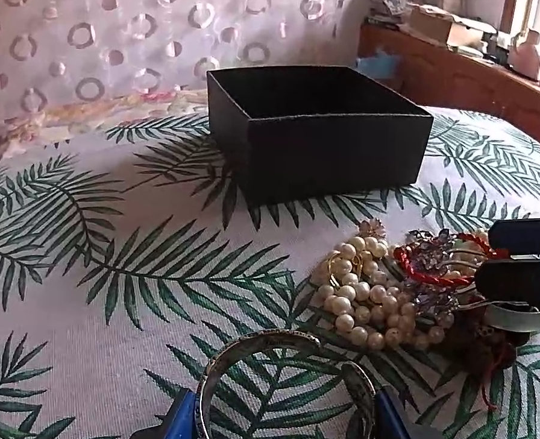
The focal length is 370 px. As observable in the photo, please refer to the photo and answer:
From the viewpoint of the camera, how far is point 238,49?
1.941 meters

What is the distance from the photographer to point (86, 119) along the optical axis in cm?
114.4

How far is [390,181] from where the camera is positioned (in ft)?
0.809

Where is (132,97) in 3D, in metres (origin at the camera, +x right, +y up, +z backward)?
(-0.515, 0.483, -1.302)

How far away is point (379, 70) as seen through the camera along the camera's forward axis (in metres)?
1.765

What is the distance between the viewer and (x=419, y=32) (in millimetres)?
1643

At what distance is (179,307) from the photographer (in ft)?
0.530

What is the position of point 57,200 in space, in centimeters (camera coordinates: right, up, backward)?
(-15.1, 2.1, -23.6)

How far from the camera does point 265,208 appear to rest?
0.226 metres

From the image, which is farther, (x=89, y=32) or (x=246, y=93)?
(x=89, y=32)

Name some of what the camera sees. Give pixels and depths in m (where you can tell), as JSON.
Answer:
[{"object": "round table", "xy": [47, 313], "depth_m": 0.156}, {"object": "open black box", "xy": [331, 157], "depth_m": 0.220}, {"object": "cluttered window ledge", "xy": [499, 54]}]

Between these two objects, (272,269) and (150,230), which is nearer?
(272,269)

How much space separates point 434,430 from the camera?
0.078 metres

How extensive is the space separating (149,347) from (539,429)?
0.577 feet

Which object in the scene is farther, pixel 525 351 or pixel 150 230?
pixel 150 230

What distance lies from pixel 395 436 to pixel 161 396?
0.291 feet

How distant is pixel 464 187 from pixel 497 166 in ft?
0.281

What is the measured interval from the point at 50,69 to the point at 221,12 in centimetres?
93.5
